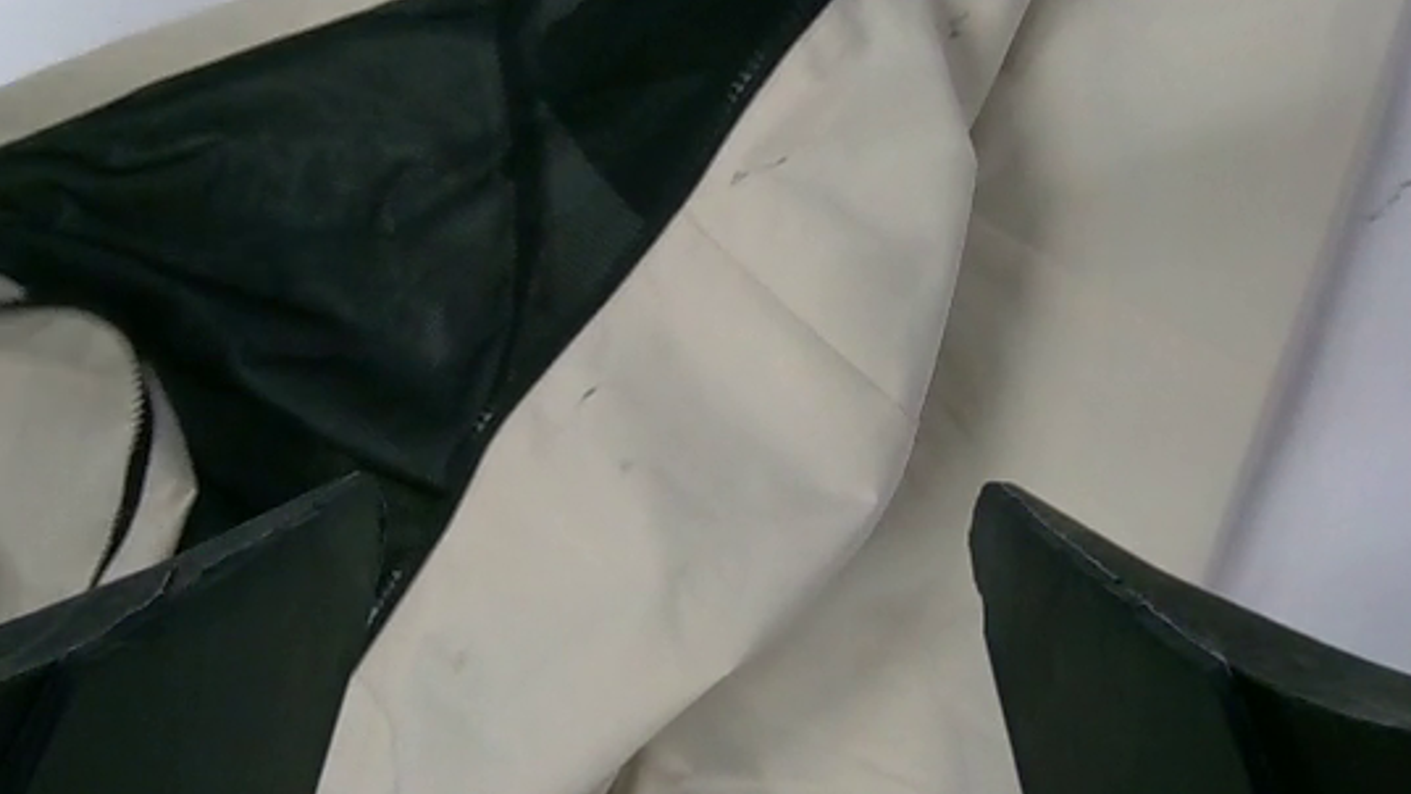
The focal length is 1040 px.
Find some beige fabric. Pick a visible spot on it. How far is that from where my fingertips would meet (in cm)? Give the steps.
Where the fingertips would meet: pixel (672, 504), depth ≈ 14.9 cm
Beige fabric: pixel (784, 787), depth ≈ 30.6 cm
Forward = object depth − fingertip depth = 30.6 − 14.9 = 15.7 cm
Right of the fingertips ≈ 2.7 cm
Down from the fingertips ≈ 10.3 cm
Straight-line distance = √(forward² + right² + down²) = √(15.7² + 2.7² + 10.3²) = 19.0 cm
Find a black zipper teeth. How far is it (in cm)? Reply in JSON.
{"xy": [137, 471], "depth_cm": 39.1}
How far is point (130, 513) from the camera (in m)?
0.39
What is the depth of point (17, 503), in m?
0.39
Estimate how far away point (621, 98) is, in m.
0.39
